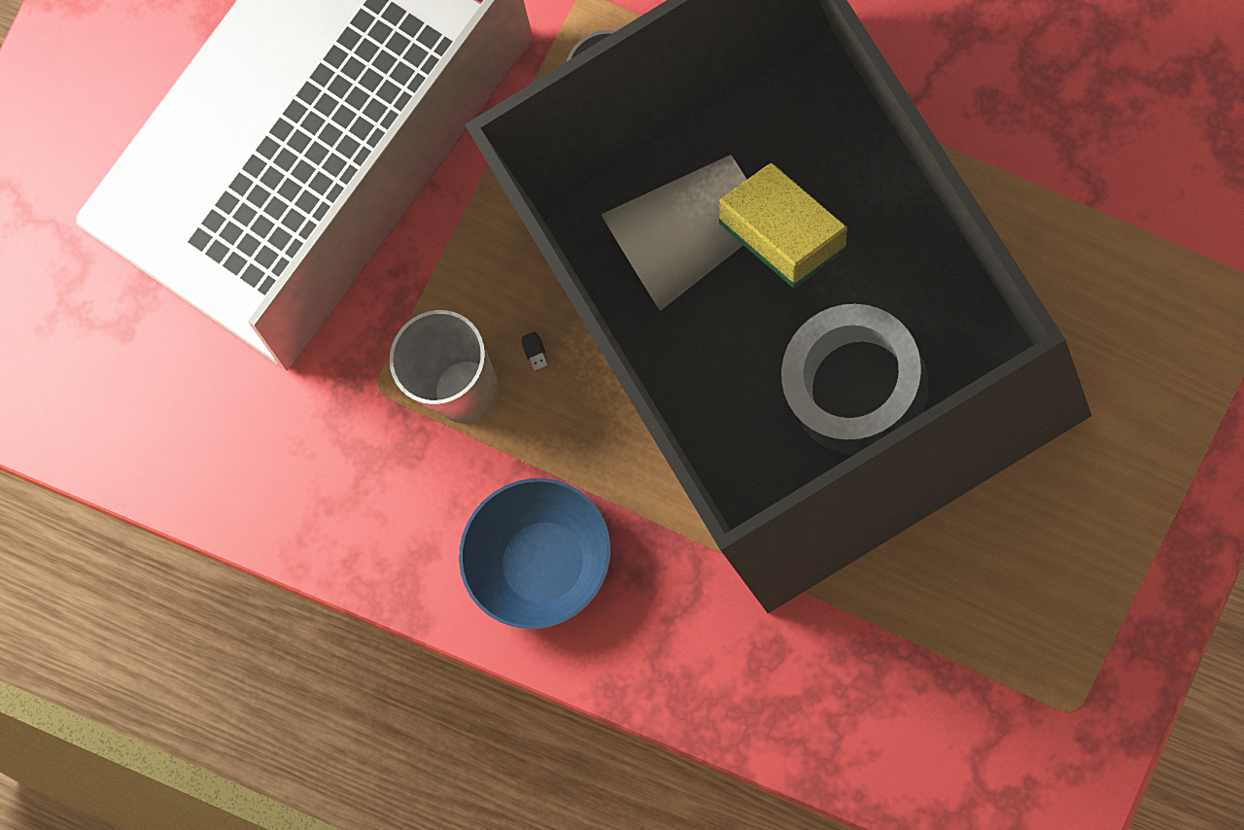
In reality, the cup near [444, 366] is ten centimetres wide.
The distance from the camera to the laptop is three hundred sixty-three centimetres.
